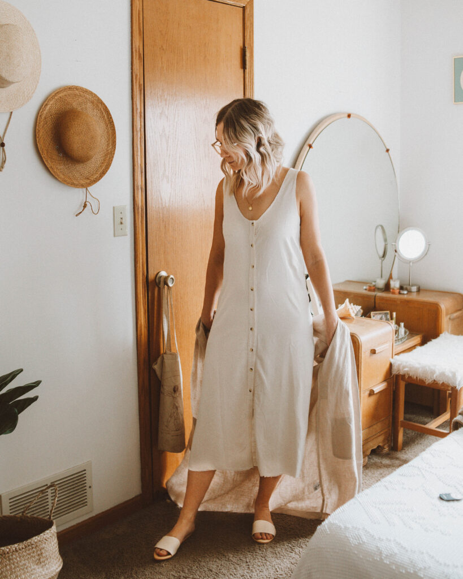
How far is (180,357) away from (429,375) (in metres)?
1.15

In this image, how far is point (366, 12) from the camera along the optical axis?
10.0 feet

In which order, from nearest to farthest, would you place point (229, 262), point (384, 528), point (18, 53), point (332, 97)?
point (384, 528) < point (18, 53) < point (229, 262) < point (332, 97)

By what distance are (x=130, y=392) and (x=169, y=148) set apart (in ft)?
3.18

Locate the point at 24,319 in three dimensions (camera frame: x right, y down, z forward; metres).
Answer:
(-0.67, 0.10, 1.73)

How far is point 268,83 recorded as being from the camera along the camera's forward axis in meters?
2.51

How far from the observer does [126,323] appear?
2.05 metres

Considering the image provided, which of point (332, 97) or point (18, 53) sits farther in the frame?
point (332, 97)

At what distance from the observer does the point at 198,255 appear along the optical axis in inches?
89.7

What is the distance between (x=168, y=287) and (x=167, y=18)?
3.40 feet

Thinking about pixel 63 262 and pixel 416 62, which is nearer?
pixel 63 262

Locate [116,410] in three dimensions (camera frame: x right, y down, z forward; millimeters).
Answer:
(-435, 458, 2043)

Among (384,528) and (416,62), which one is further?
(416,62)

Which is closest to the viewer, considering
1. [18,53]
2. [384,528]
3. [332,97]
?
[384,528]

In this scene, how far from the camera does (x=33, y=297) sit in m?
1.75

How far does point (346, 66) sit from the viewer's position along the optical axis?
2.95 meters

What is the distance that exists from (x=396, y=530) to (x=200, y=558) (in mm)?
888

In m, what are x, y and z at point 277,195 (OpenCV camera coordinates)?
(0.15, -0.32, 1.82)

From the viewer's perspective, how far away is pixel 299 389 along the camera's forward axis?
1.85m

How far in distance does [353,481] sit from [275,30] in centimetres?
200

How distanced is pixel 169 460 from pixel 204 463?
43cm

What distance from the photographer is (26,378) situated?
176cm

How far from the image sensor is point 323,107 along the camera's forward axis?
282 centimetres
